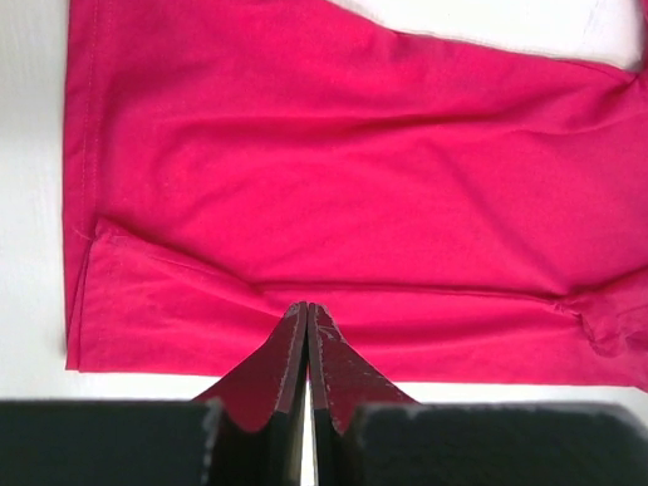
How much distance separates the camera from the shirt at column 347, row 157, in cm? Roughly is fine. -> ~32 centimetres
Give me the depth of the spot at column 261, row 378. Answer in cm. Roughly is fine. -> ~8 centimetres
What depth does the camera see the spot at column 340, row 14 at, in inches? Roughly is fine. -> ~11 inches
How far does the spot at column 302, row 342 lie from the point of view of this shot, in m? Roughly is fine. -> ~0.10 metres
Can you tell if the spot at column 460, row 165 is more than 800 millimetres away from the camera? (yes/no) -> no
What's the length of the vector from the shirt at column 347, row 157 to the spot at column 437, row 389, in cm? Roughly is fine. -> ~25 centimetres
